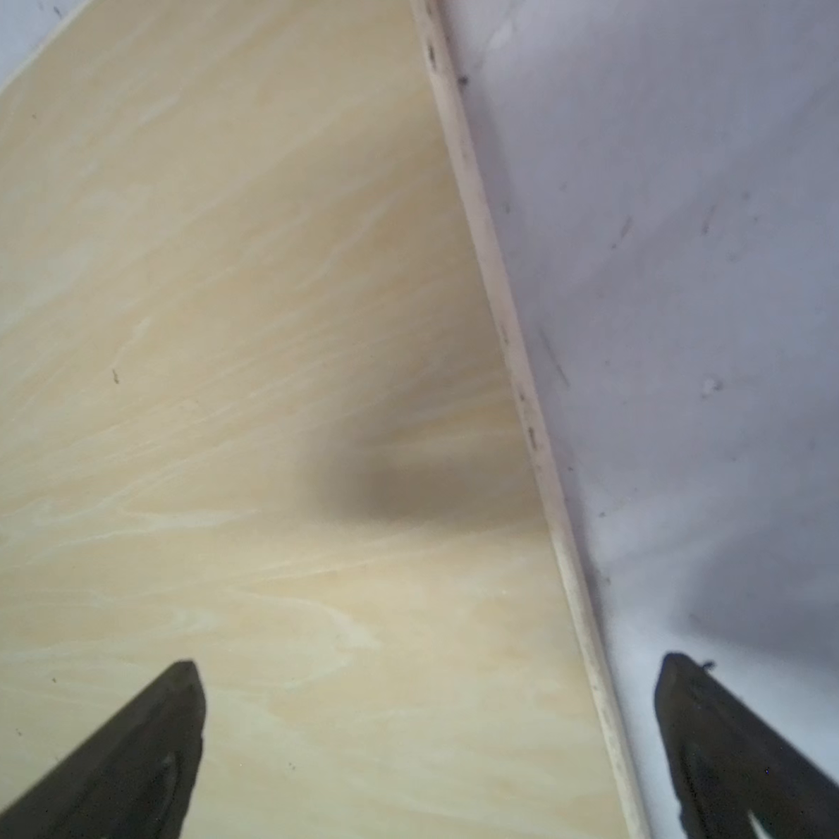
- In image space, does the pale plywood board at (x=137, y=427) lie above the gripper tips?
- Yes.
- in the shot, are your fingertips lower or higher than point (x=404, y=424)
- The fingertips are lower in the shot.
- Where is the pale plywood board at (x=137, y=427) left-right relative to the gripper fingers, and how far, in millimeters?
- Roughly 91 millimeters to the left.
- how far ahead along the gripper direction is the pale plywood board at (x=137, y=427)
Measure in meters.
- 0.069 meters from the fingertips.
